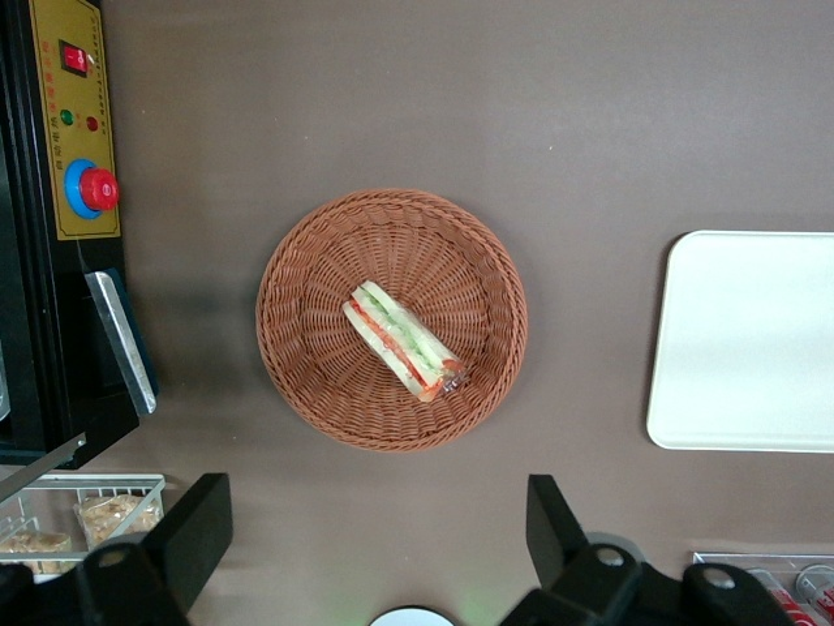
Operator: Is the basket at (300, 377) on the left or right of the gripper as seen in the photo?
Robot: Easy: left.
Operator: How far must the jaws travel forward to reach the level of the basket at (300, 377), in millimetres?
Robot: 415 millimetres forward.
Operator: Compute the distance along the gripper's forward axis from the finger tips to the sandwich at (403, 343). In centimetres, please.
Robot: 34 centimetres or so.
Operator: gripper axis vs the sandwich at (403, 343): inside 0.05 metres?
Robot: yes
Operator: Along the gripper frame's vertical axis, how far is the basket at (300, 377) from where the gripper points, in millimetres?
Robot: It's 84 millimetres down.
